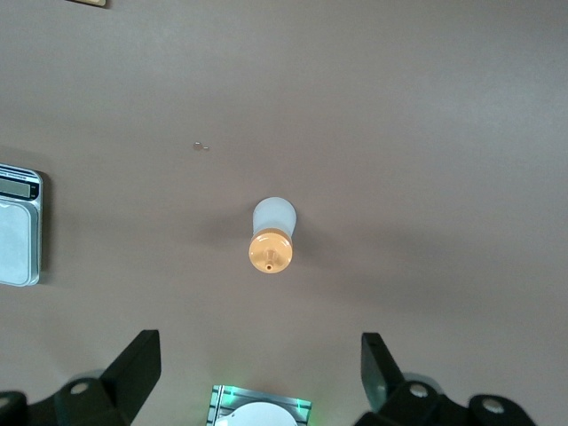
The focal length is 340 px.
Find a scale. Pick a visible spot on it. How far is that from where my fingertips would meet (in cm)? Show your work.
Where the fingertips would meet: at (263, 339), depth ≈ 16.4 cm
Scale: at (20, 184), depth ≈ 54.3 cm
Ahead = object depth − fingertip depth = 54.3 − 16.4 = 37.9 cm
Right of the fingertips ≈ -41.3 cm
Down from the fingertips ≈ -10.8 cm
Straight-line distance = √(ahead² + right² + down²) = √(37.9² + (-41.3)² + (-10.8)²) = 57.1 cm
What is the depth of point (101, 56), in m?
0.51
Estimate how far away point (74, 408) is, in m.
0.10
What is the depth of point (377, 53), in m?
0.50
